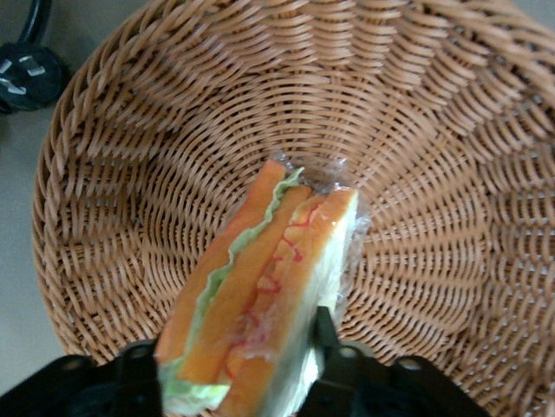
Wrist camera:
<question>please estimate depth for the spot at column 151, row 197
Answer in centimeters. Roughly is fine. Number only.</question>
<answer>21</answer>
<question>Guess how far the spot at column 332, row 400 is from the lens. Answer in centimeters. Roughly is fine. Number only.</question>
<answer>9</answer>
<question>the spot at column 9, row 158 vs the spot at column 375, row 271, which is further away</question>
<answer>spot at column 9, row 158</answer>
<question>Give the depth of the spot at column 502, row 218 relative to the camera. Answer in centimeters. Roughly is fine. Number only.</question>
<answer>18</answer>
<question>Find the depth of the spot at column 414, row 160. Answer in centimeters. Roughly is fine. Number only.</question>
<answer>18</answer>
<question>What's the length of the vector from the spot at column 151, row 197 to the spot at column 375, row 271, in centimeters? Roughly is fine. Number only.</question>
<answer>15</answer>
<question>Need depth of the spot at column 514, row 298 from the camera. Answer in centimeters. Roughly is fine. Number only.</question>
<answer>18</answer>
